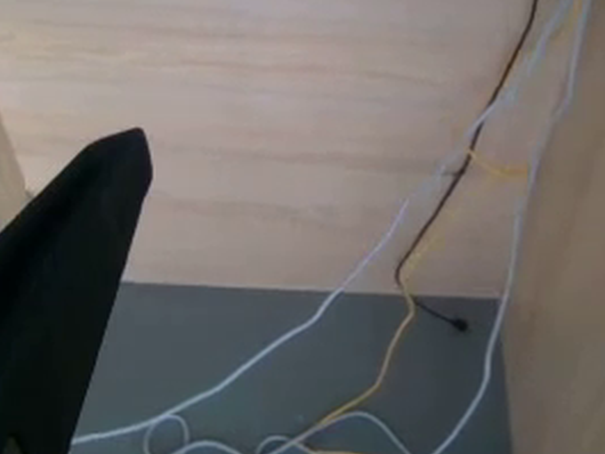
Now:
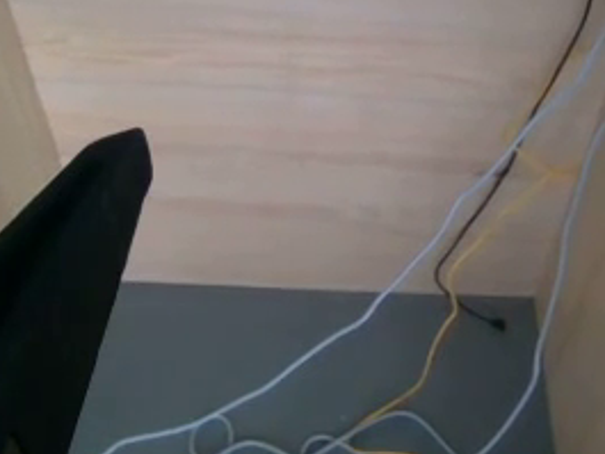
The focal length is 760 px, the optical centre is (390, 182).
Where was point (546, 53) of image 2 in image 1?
[494, 52]
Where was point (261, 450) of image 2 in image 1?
[216, 450]
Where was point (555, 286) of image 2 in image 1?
[507, 286]
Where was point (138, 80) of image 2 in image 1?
[87, 79]
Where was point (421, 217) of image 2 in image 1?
[378, 217]
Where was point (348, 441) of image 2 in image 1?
[303, 441]
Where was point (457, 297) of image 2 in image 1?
[413, 297]
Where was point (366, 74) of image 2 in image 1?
[315, 73]
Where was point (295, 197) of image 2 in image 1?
[251, 196]
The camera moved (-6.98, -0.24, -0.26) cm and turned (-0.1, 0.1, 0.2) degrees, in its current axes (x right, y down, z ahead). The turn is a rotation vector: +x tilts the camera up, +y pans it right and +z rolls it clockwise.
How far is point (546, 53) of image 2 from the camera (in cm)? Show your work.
In image 1: (494, 52)
Lens distortion: small
With the camera's turn undone = (494, 52) rotated by (0.1, -0.1, -0.2) degrees = (492, 50)
Shift in x = 492 − 546 = -54 px
Pixels from centre = 492 − 390 = 102 px
Depth = (focal length × move right − pixels from centre × move ahead) / shift = (760 × (-6.98) − 102 × (-0.26)) / (-54) = (-5304.8 − (-26.52)) / (-54) = -5278.28 / (-54) = 97.7 cm
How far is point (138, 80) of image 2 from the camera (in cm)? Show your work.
In image 1: (87, 79)
Lens distortion: small
With the camera's turn undone = (87, 79) rotated by (0.1, -0.1, -0.2) degrees = (85, 79)
Shift in x = 85 − 138 = -53 px
Pixels from centre = 85 − 390 = -305 px
Depth = (focal length × move right − pixels from centre × move ahead) / shift = (760 × (-6.98) − (-305) × (-0.26)) / (-53) = (-5304.8 − 79.3) / (-53) = -5384.1 / (-53) = 101.6 cm
